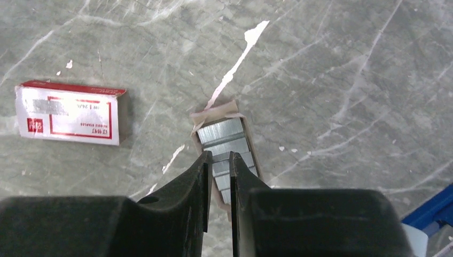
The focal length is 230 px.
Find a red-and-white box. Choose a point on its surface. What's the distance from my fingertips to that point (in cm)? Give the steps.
Where the fingertips would meet: pixel (221, 156), depth ~ 14.9 cm
Red-and-white box: pixel (68, 112), depth ~ 16.1 cm
Forward = object depth - fingertip depth = 16.1 - 14.9 = 1.2 cm
Right of the fingertips ~ -10.8 cm
Down from the fingertips ~ -2.9 cm
Total distance = sqrt(forward**2 + right**2 + down**2) = sqrt(1.2**2 + (-10.8)**2 + (-2.9)**2) = 11.2 cm
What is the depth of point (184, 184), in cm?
9.0
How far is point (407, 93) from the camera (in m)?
0.188
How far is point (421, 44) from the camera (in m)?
0.178
